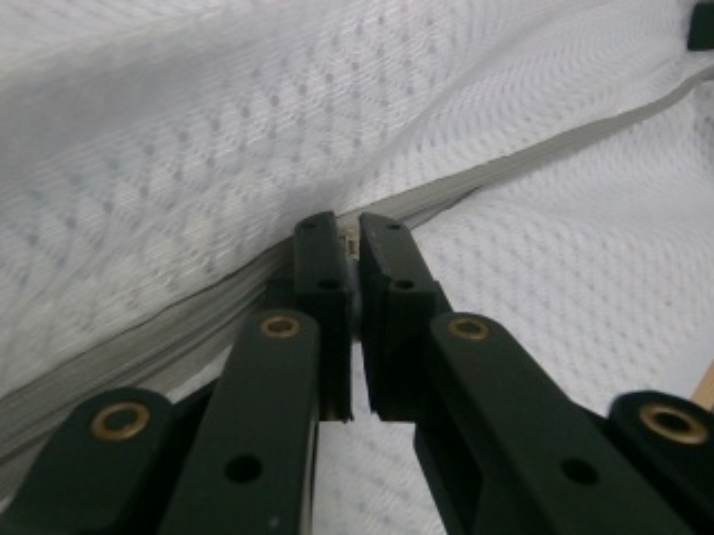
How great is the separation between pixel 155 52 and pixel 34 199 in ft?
0.155

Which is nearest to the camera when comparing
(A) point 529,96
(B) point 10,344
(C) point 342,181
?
(B) point 10,344

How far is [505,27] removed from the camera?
0.179m

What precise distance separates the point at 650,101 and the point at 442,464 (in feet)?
0.743

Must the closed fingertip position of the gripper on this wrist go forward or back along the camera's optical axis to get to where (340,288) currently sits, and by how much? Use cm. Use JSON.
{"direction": "back", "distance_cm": 2.9}

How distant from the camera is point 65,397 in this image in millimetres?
81

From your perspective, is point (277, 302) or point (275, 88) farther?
point (275, 88)

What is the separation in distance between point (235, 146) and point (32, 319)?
0.190 ft

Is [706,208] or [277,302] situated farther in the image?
[706,208]

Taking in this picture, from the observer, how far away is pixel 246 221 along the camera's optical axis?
0.334 ft

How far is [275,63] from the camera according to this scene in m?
0.125

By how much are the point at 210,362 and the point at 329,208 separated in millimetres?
47

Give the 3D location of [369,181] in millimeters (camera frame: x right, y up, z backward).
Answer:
(3, 23, -131)

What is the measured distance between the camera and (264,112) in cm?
12.0

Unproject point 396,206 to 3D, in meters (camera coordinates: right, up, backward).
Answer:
(0.010, 0.017, -0.133)

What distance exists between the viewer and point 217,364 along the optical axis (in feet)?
0.318

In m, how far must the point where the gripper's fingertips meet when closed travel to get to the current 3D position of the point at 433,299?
0.034

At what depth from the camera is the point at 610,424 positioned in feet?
0.208

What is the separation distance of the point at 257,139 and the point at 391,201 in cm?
4.0

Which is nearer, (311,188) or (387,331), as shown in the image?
(387,331)

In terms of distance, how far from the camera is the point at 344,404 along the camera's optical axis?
8.8cm

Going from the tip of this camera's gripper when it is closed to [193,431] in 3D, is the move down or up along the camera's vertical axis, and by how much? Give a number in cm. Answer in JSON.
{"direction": "down", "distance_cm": 2.1}

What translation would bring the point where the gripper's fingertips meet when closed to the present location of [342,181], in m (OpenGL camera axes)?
(-0.004, 0.024, -0.010)

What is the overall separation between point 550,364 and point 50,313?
142 millimetres

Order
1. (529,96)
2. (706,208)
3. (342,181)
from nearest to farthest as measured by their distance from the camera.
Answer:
(342,181) → (529,96) → (706,208)

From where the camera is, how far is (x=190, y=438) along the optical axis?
0.064m

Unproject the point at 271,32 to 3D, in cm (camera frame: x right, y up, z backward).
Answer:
(-2.3, 6.2, -12.6)
